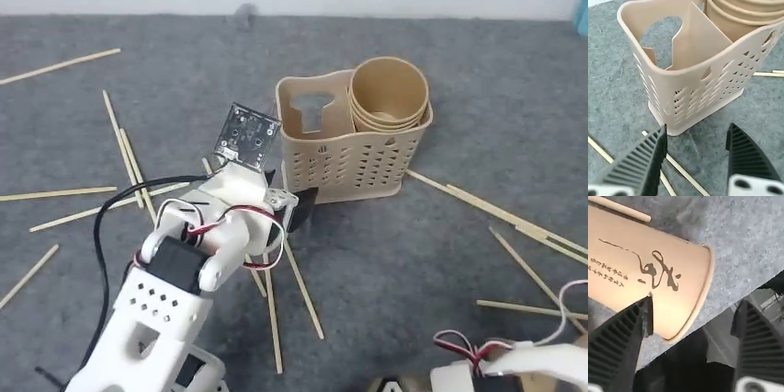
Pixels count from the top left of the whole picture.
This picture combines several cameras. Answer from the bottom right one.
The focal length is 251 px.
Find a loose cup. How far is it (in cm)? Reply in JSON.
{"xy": [632, 270], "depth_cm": 14.3}
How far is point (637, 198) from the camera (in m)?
0.19
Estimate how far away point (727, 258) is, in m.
0.22
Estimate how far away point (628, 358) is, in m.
0.10
